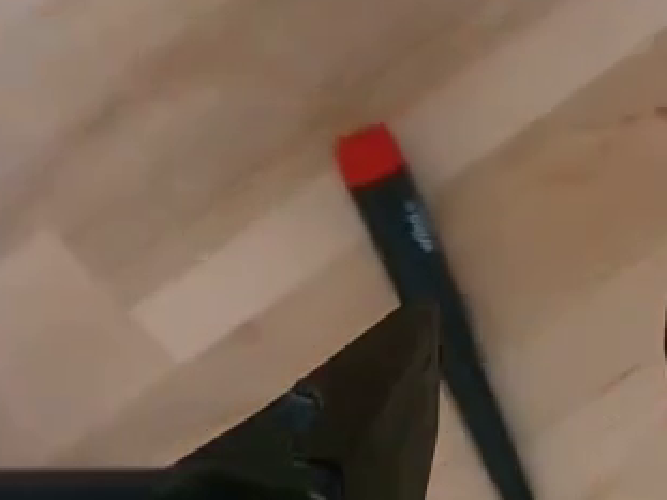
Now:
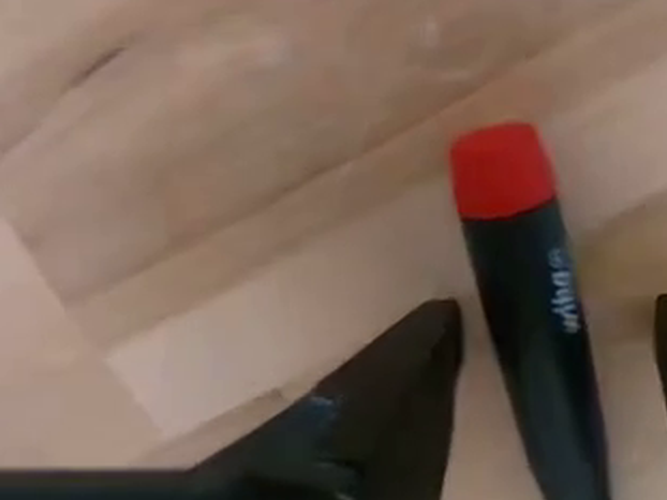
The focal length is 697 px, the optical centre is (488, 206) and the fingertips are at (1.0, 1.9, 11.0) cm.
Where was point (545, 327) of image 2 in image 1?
[410, 252]
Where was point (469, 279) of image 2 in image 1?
[366, 231]
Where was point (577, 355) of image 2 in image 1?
[439, 270]
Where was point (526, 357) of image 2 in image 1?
[402, 274]
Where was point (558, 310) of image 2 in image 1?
[415, 238]
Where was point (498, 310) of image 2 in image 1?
[381, 244]
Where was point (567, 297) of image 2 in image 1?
[420, 229]
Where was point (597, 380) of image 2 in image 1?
[459, 288]
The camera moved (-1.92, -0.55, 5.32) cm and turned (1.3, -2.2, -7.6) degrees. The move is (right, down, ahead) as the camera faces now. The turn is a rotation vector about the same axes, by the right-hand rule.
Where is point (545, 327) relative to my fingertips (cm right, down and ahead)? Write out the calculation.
Match in image 1: (410, 252)
Lens distortion: small
Without the rotation = (410, 252) rotated by (-1.3, 2.2, 7.6) degrees = (430, 259)
Parallax in x = 430 - 545 = -115 px
Pixels from centre = 430 - 488 = -58 px
Depth = (focal length * move right - pixels from centre * move ahead) / parallax = (697 * (-1.92) - (-58) * 5.32) / (-115) = (-1338.24 - (-308.56)) / (-115) = -1029.68 / (-115) = 9.0 cm
Right of the camera = (x - centre x) * depth / focal length = (545 - 488) * 9.0 / 697 = 0.7 cm
Down from the camera = (y - centre y) * depth / focal length = (327 - 206) * 9.0 / 697 = 1.6 cm
From the fingertips = (right, down, depth) - fingertips = (0.7, 1.6, 9.0) - (1.0, 1.9, 11.0) = (-0.3, -0.3, -2.0) cm
Is that point where the fingertips would close? maybe
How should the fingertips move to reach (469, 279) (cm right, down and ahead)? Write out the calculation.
Match in image 1: (366, 231)
Lens distortion: small
Without the rotation = (366, 231) rotated by (-1.3, 2.2, 7.6) degrees = (390, 232)
Parallax in x = 390 - 469 = -79 px
Pixels from centre = 390 - 488 = -98 px
Depth = (focal length * move right - pixels from centre * move ahead) / parallax = (697 * (-1.92) - (-98) * 5.32) / (-79) = (-1338.24 - (-521.36)) / (-79) = -816.88 / (-79) = 10.3 cm
Right of the camera = (x - centre x) * depth / focal length = (469 - 488) * 10.3 / 697 = -0.3 cm
Down from the camera = (y - centre y) * depth / focal length = (279 - 206) * 10.3 / 697 = 1.1 cm
From the fingertips = (right, down, depth) - fingertips = (-0.3, 1.1, 10.3) - (1.0, 1.9, 11.0) = (-1.3, -0.8, -0.7) cm
Is that point where the fingertips would close? yes
